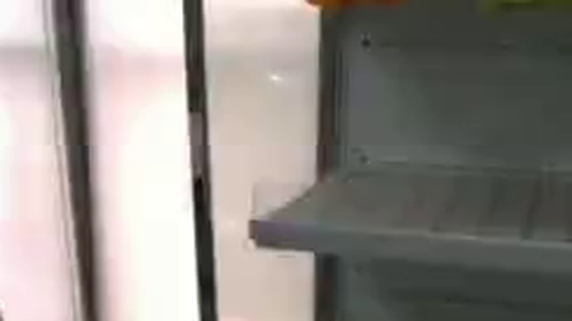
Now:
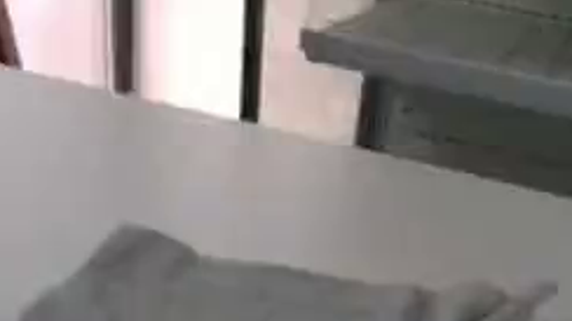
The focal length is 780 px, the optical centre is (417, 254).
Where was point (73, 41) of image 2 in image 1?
[38, 239]
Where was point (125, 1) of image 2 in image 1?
[85, 197]
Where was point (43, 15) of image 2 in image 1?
[6, 218]
